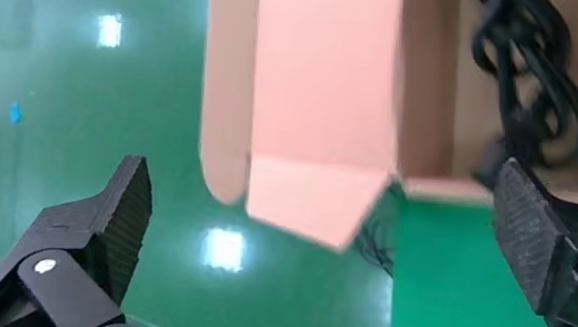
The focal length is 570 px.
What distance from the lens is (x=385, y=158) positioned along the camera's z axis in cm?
30.4

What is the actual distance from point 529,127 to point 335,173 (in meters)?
0.113

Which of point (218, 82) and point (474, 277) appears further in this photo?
point (218, 82)

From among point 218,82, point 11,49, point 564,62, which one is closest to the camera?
point 564,62

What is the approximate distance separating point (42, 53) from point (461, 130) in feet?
5.646

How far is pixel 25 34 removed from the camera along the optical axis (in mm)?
1840

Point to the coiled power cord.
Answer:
(516, 26)

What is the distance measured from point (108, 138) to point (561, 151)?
1394 millimetres

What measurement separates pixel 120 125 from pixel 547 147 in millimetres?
1342

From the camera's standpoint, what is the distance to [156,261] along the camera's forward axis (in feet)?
4.561

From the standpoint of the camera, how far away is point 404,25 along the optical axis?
0.295 meters

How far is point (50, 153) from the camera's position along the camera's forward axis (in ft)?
5.669

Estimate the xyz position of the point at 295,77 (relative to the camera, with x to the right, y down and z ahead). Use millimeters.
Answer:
(4, -58, 380)

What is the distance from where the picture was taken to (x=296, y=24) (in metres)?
0.379

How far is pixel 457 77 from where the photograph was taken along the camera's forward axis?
1.052 feet

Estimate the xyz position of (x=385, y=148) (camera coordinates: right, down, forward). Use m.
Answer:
(0.052, -0.008, 0.305)

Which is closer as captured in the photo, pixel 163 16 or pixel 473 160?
pixel 473 160

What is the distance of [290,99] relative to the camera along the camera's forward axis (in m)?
0.384
